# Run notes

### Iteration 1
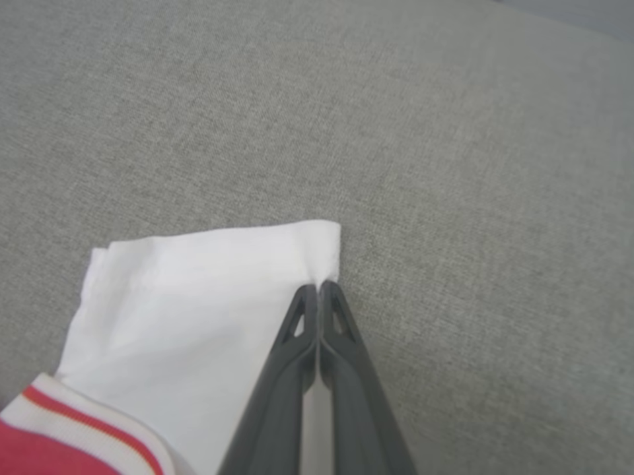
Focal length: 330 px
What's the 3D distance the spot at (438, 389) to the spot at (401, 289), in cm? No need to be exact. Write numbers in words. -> Three centimetres
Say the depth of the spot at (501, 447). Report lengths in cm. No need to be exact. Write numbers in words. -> Nine centimetres
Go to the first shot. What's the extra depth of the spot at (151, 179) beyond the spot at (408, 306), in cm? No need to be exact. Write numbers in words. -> Three centimetres
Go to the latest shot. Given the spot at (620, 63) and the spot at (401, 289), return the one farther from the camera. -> The spot at (620, 63)

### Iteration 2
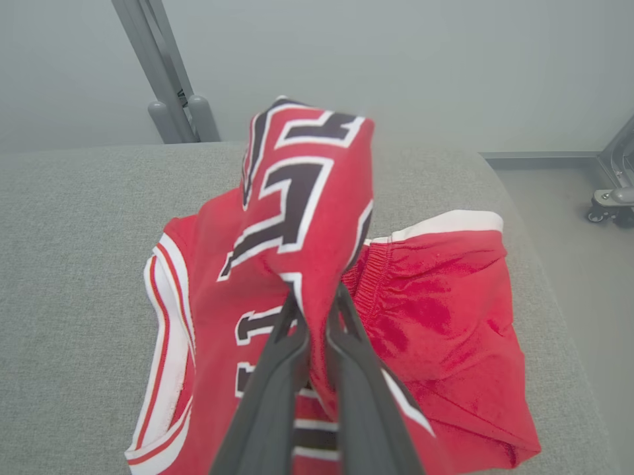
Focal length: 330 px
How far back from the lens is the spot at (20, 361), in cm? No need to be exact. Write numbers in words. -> Twenty-three centimetres

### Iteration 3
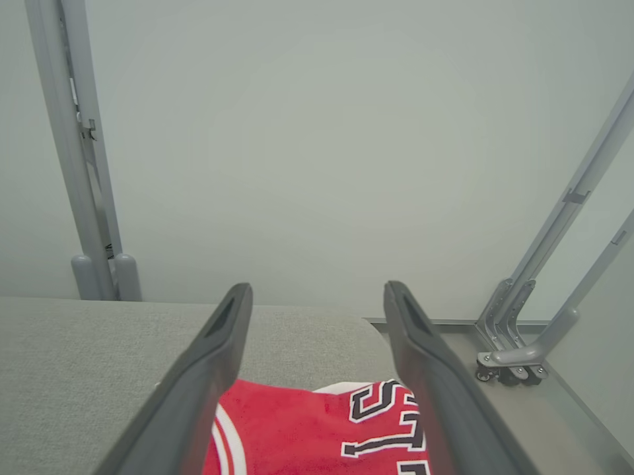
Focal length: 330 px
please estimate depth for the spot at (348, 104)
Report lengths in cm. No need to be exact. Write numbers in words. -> Sixty centimetres
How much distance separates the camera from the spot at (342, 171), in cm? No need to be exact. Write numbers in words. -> Sixty-five centimetres
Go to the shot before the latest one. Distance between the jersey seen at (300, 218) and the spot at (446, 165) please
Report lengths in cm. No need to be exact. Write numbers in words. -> Thirty-three centimetres
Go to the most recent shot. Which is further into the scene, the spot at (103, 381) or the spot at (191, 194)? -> The spot at (191, 194)

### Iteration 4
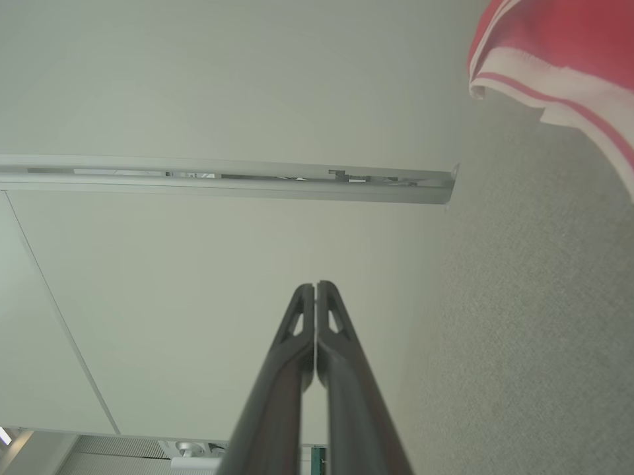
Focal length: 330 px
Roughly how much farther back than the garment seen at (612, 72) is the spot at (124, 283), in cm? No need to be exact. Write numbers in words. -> Seventy-five centimetres
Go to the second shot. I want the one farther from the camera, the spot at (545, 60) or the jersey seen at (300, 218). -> The spot at (545, 60)
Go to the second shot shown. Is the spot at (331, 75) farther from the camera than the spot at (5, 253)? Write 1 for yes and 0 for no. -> 1
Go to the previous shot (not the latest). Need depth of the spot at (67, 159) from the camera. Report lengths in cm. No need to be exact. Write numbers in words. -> Fifty-six centimetres
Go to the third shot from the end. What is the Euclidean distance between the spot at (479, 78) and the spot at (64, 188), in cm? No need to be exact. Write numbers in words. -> Seventy-one centimetres
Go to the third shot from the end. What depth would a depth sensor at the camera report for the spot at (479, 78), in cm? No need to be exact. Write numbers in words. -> Sixty-five centimetres
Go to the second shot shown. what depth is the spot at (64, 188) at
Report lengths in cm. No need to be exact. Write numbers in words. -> Thirty-four centimetres
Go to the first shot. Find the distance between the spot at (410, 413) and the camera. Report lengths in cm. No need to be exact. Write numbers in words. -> Ten centimetres
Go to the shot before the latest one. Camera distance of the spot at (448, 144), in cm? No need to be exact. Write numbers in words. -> Sixty-five centimetres
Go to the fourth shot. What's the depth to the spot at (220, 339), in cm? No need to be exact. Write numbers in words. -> Ninety-six centimetres
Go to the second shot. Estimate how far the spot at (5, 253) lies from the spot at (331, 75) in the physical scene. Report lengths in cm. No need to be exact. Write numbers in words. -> Fifty-seven centimetres
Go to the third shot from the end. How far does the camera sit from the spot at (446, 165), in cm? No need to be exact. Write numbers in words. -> Thirty-seven centimetres
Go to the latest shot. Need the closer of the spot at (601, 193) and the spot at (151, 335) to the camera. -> The spot at (601, 193)
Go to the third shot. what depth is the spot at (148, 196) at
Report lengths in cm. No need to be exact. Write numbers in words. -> Sixty-three centimetres
